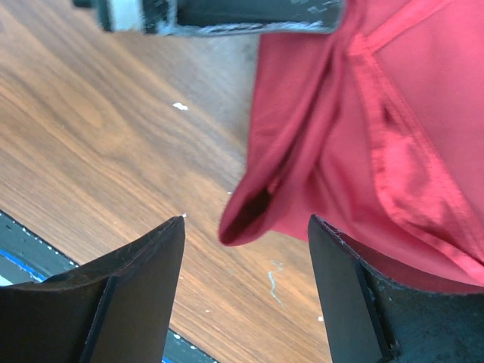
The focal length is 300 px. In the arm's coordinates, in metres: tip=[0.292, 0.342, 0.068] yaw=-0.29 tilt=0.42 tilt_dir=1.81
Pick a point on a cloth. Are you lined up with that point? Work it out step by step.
Cloth: at (367, 134)
Spot straight below the gripper: (258, 187)
Gap right in the picture ≈ 0.059 m
Gap up in the picture ≈ 0.031 m
Picture right, in the arm's axes = (cos(yaw), sin(yaw)) = (cos(-0.29), sin(-0.29)) = (0.958, -0.286)
Picture up, in the arm's axes = (-sin(yaw), cos(yaw)) = (0.286, 0.958)
Move = gap right × picture right + gap up × picture up = 0.059 × (0.958, -0.286) + 0.031 × (0.286, 0.958) = (0.065, 0.013) m
New position = tip + move = (0.292, 0.342) + (0.065, 0.013) = (0.357, 0.355) m
Distance to move = √(0.065² + 0.013²) = 0.066 m
Lined up (within 0.02 m)? 0.066 ≥ 0.02, so no
